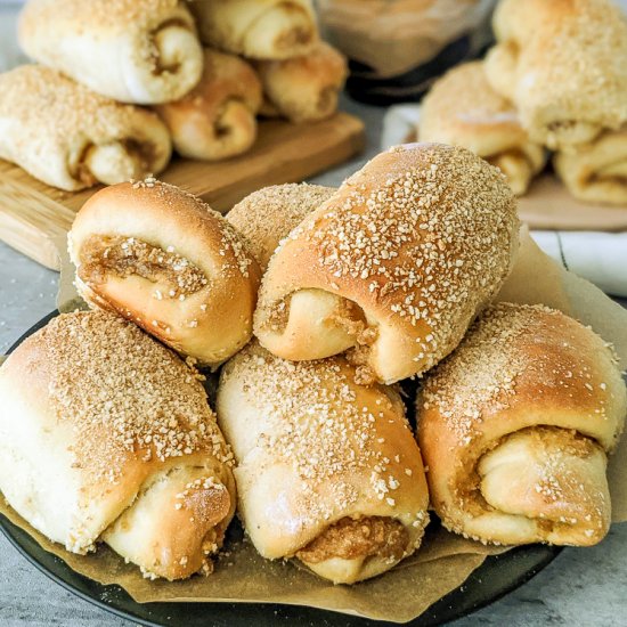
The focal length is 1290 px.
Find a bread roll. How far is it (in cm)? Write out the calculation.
Location: (391, 262)
Endpoints: (273, 351), (503, 180)
Size in pixels = sqrt((503 - 273)**2 + (351 - 180)**2) = 287 px
Actual size ~ 9.5 cm
Distance = focal length * actual size / size in pixels = 1290 * 9.5 / 287 = 42.7 cm
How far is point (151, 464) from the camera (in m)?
0.406
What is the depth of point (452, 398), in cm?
43.7
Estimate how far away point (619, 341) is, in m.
0.508
